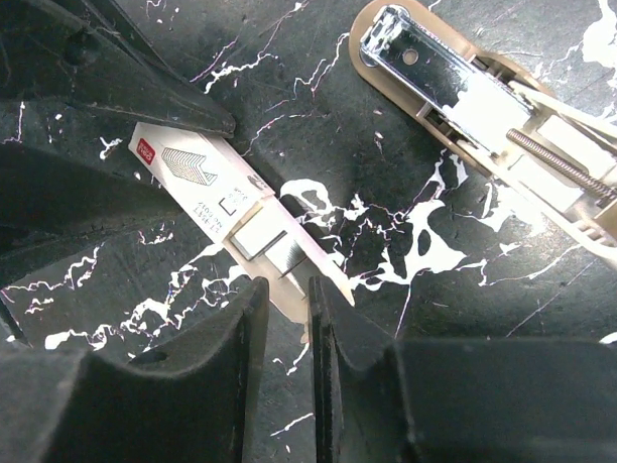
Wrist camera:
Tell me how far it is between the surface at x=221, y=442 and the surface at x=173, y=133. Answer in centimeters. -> 11.4 cm.
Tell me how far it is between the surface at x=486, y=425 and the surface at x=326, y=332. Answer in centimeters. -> 6.3 cm.
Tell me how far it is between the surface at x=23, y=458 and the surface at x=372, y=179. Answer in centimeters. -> 13.3 cm.
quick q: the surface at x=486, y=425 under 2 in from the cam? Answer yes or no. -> Yes.
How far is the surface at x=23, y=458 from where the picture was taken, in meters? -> 0.028 m.
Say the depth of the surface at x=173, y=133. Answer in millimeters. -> 150 mm.
